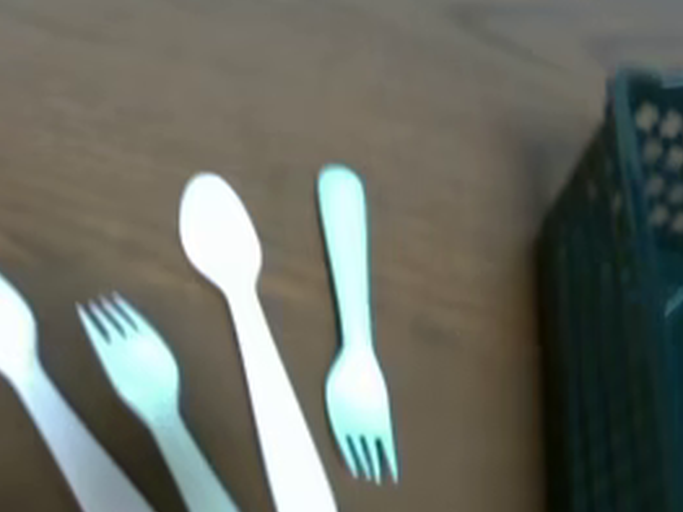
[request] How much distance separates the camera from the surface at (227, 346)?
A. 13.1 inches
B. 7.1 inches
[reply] A
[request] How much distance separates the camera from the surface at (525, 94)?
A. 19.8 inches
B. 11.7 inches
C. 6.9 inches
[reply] A
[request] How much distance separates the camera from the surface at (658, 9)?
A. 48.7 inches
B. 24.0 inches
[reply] B
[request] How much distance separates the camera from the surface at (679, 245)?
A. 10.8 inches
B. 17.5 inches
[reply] B
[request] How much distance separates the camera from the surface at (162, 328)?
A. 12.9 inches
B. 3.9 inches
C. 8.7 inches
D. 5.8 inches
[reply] A
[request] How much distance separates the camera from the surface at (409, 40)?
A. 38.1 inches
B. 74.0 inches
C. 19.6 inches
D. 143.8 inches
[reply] C
